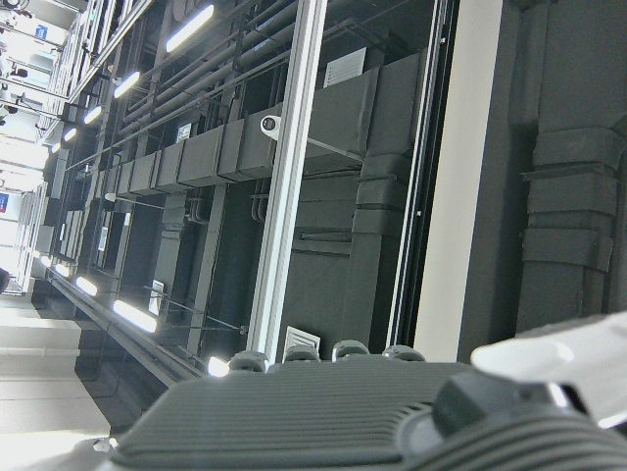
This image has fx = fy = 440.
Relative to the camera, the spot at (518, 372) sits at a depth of 3.8 inches.
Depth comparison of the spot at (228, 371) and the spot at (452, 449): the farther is the spot at (228, 371).
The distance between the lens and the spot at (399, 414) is 4.1 inches.
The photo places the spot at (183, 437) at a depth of 3.9 inches.
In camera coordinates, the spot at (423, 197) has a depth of 37.7 inches.
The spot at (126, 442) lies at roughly 3.8 inches from the camera.
